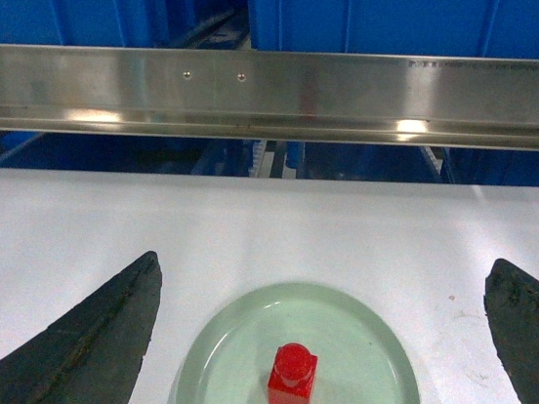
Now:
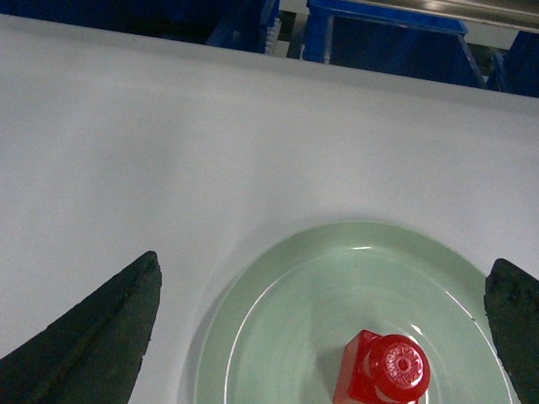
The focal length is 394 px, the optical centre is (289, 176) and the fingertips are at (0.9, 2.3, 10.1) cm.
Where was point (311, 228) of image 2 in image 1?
[258, 290]
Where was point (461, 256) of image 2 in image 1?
[358, 299]
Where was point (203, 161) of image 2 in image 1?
[190, 253]
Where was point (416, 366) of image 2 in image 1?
[304, 360]
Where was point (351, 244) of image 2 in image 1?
[286, 300]
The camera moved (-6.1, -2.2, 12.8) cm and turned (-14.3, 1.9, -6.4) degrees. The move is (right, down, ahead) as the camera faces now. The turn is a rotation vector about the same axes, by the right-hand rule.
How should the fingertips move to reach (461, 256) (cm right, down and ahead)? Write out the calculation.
In image 1: (358, 299)
Lens distortion: small
Without the rotation = (358, 299) rotated by (14.3, -1.9, 6.4) degrees = (334, 203)
Disparity in x = 334 - 461 = -127 px
Pixels from centre = 334 - 289 = 45 px
Depth = (focal length · move right - pixels from centre · move ahead) / disparity = (394 · (-6.1) - 45 · 12.8) / (-127) = (-2403.4 - 576) / (-127) = -2979.4 / (-127) = 23.5 cm
Right of the camera = (x - centre x) · depth / focal length = (461 - 289) · 23.5 / 394 = 10.3 cm
Down from the camera = (y - centre y) · depth / focal length = (256 - 176) · 23.5 / 394 = 4.8 cm
Offset = (right, down, depth) - fingertips = (10.3, 4.8, 23.5) - (0.9, 2.3, 10.1) = (9.4, 2.5, 13.4) cm
Between the fingers? no
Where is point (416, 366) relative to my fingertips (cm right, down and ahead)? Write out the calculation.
In image 1: (304, 360)
Lens distortion: small
Without the rotation = (304, 360) rotated by (14.3, -1.9, 6.4) degrees = (276, 251)
Disparity in x = 276 - 416 = -140 px
Pixels from centre = 276 - 289 = -13 px
Depth = (focal length · move right - pixels from centre · move ahead) / disparity = (394 · (-6.1) - (-13) · 12.8) / (-140) = (-2403.4 - (-166.4)) / (-140) = -2237 / (-140) = 16.0 cm
Right of the camera ≈ 5.2 cm
Down from the camera ≈ 7.8 cm
Offset = (right, down, depth) - fingertips = (5.2, 7.8, 16.0) - (0.9, 2.3, 10.1) = (4.3, 5.5, 5.9) cm
Between the fingers? no
